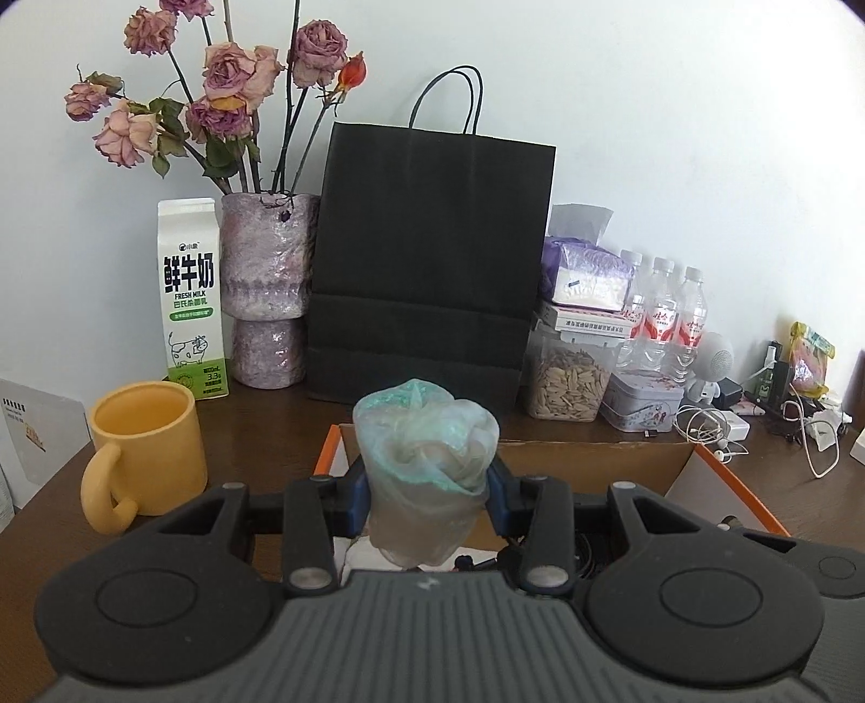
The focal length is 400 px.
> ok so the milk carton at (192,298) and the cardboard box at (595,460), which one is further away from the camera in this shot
The milk carton
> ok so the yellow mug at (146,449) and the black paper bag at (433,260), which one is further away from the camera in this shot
The black paper bag
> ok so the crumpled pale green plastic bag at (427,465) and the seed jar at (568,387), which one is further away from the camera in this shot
The seed jar
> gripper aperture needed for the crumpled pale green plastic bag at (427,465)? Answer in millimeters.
39 millimeters
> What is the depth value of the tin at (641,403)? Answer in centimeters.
46.9 centimeters
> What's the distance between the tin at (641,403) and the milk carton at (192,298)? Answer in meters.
0.554 meters
